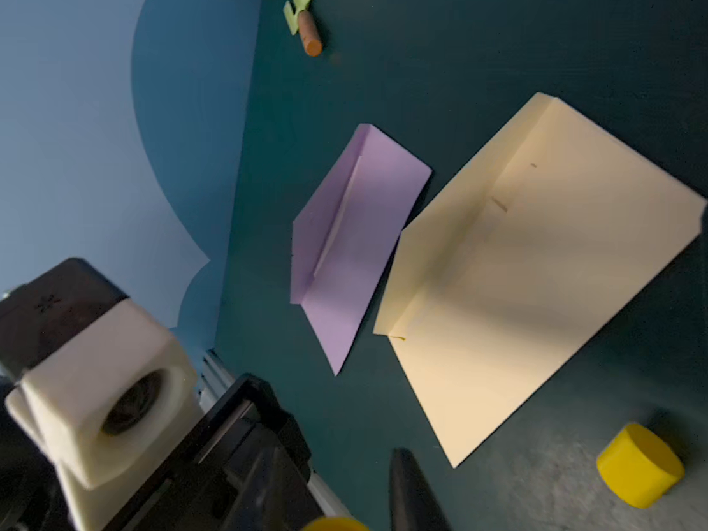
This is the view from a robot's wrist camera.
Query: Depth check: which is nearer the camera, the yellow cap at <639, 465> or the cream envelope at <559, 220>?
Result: Going with the yellow cap.
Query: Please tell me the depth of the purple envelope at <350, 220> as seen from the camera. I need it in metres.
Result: I'd say 0.446 m.
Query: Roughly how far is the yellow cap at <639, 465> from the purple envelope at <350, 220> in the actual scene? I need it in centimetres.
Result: Estimated: 29.8 cm.
